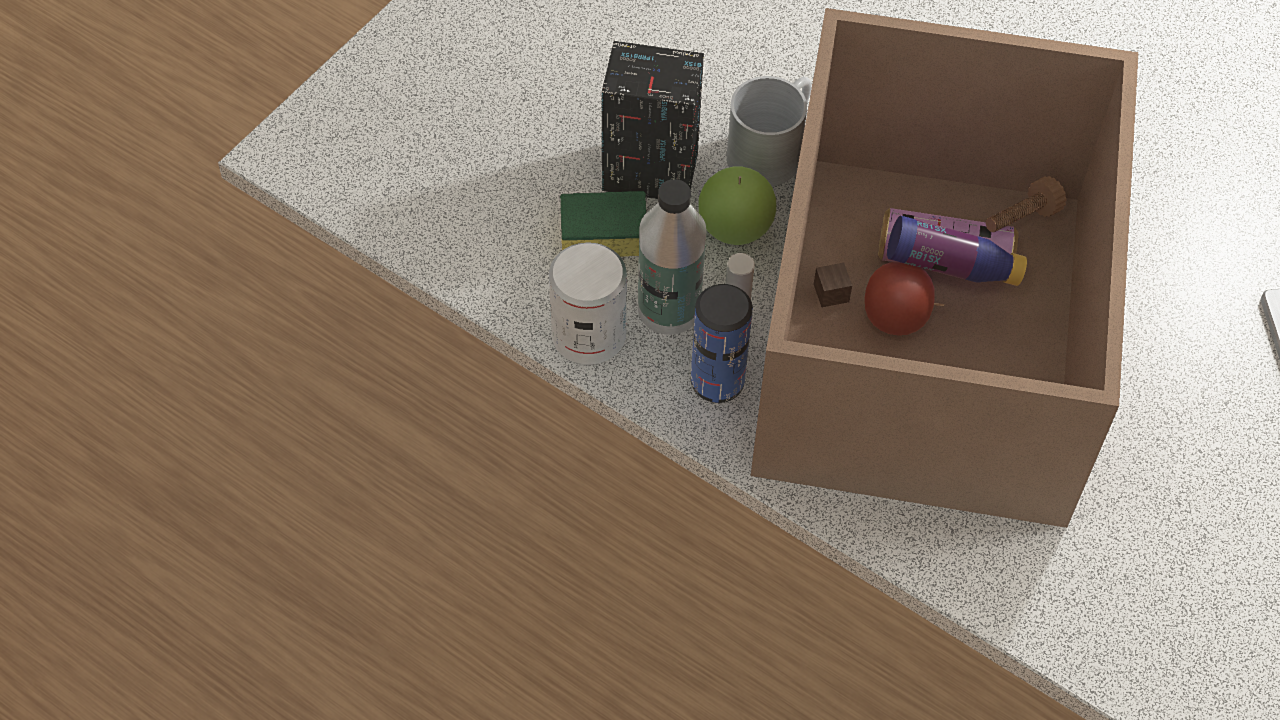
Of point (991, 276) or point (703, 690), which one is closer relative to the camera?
point (991, 276)

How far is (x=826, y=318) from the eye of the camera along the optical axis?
1933mm

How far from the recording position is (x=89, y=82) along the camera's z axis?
3.015 metres

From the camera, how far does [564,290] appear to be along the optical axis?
181.7cm

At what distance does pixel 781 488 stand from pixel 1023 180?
1.448 feet

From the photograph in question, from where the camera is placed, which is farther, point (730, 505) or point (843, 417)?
point (730, 505)

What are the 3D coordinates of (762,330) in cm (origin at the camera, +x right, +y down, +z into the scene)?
(12.2, -2.9, 192.7)

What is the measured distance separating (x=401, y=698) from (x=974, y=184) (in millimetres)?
1003

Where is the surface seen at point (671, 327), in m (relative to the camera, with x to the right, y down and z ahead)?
(0.031, -0.032, 1.912)

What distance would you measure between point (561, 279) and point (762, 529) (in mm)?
875

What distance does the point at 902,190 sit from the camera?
6.628 ft

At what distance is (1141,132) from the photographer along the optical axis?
207.0 cm

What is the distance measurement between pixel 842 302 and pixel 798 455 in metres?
0.217

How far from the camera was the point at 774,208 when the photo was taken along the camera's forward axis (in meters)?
1.951

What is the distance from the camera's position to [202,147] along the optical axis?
2949 mm

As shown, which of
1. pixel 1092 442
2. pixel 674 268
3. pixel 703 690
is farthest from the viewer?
pixel 703 690

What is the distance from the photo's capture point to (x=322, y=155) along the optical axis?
2039 millimetres
